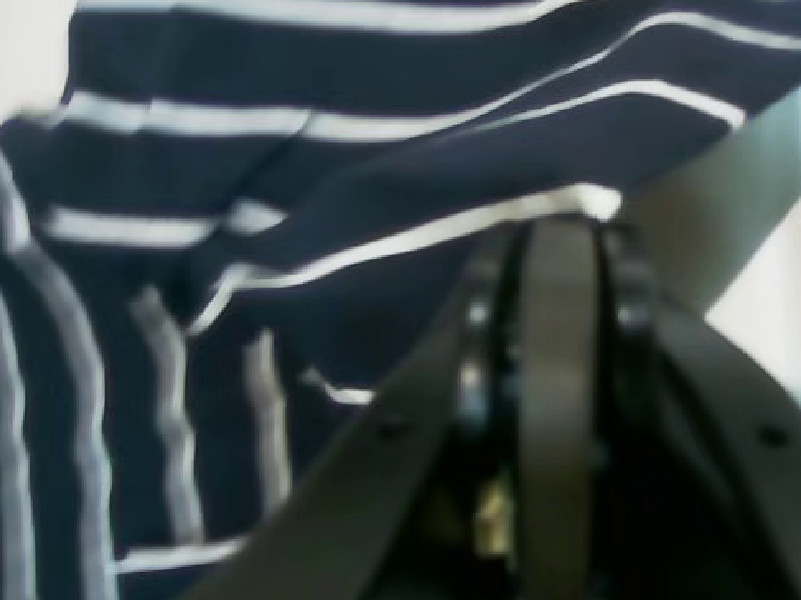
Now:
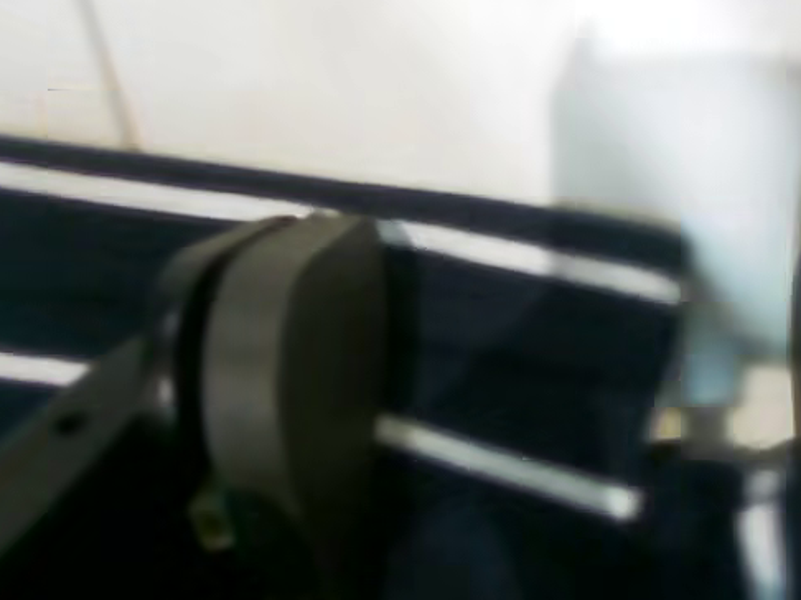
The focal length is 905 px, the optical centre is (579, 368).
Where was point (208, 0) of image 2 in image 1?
out of view
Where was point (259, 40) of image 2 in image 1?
out of view
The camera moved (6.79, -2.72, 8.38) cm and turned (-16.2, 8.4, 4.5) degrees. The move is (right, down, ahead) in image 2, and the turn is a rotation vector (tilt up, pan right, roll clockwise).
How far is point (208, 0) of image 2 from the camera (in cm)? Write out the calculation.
In image 1: out of view, so can't triangulate
Depth by eye ≈ 10.8 cm
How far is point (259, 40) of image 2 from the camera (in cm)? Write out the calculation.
In image 1: out of view, so can't triangulate
Depth by eye ≈ 10.9 cm
